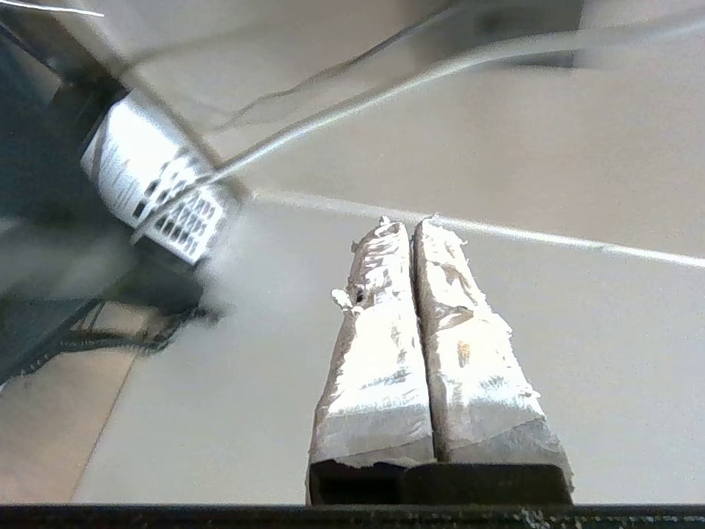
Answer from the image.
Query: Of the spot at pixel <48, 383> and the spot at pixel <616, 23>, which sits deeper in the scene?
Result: the spot at pixel <48, 383>
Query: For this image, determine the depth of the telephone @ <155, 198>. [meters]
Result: about 0.461 m
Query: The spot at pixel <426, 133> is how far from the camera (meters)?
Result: about 0.379 m
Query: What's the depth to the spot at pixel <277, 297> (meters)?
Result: about 0.553 m
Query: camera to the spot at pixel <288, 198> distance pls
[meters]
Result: about 0.574 m
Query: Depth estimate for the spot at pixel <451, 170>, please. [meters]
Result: about 0.413 m
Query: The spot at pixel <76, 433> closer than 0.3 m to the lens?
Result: no
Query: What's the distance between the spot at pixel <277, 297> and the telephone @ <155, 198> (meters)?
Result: about 0.172 m
